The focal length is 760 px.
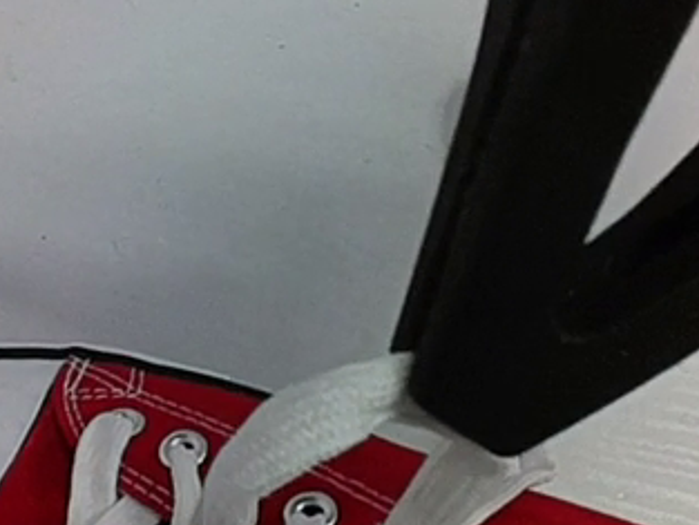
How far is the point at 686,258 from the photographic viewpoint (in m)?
0.073

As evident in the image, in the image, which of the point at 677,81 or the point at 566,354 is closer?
the point at 566,354

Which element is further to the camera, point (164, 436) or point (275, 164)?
point (275, 164)

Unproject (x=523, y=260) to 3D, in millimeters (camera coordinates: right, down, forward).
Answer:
(16, 0, 67)

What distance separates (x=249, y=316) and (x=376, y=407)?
15.2cm

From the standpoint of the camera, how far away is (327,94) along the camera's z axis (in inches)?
10.98

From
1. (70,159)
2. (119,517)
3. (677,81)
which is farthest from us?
(677,81)

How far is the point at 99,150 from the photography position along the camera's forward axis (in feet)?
0.865

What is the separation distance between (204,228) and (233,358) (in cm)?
4.9

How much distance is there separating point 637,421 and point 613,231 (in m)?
0.135

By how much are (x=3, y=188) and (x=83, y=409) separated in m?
0.130

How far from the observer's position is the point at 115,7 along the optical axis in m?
0.317

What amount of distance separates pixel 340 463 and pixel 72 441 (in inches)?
2.25

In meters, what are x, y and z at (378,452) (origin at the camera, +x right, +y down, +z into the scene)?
(0.006, 0.039, 0.154)

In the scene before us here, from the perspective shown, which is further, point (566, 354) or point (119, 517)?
point (119, 517)

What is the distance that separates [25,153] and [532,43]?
24.4 centimetres

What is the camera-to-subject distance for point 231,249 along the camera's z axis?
0.237 m

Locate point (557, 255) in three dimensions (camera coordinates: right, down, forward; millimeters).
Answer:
(19, -1, 67)

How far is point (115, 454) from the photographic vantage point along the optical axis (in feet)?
0.484

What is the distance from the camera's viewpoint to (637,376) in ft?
0.242

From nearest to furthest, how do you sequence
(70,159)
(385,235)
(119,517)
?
(119,517) < (385,235) < (70,159)

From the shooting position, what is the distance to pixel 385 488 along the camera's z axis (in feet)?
0.463

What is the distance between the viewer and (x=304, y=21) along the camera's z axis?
306mm
